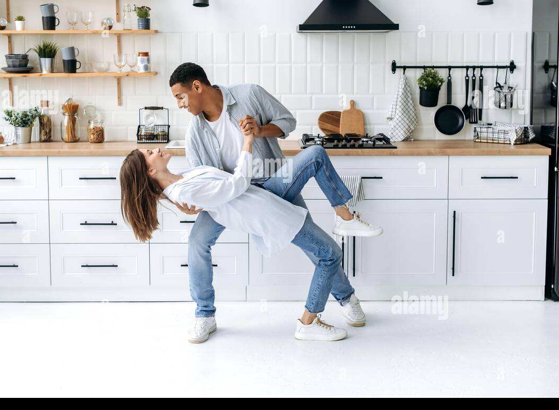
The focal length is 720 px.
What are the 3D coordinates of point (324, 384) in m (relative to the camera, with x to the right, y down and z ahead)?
(0.18, 0.74, 2.95)

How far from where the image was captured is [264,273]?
4.04 meters

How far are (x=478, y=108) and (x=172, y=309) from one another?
2.26m

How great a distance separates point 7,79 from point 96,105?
58 centimetres

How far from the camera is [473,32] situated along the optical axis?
4.48 metres

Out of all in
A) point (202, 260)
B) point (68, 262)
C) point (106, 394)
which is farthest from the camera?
point (68, 262)

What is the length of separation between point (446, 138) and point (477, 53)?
56 cm

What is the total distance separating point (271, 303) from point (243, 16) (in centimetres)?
179

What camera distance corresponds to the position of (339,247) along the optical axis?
11.0 feet

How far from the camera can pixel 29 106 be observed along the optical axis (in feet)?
14.8

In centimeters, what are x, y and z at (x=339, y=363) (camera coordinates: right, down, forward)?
(27, 70, 317)

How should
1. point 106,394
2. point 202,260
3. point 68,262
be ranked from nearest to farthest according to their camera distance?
1. point 106,394
2. point 202,260
3. point 68,262

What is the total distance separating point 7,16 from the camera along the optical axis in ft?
14.5

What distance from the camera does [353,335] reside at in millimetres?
3541

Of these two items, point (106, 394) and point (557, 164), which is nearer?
point (106, 394)

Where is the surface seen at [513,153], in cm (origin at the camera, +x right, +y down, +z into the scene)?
(127, -28, 391)

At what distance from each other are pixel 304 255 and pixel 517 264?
1.20 metres

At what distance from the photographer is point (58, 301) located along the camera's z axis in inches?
161

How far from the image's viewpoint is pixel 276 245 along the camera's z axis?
10.6 feet

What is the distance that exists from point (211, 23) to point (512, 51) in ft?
6.20

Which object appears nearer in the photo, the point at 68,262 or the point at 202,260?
the point at 202,260

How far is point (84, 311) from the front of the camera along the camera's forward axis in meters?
3.92

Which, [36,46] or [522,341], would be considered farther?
[36,46]
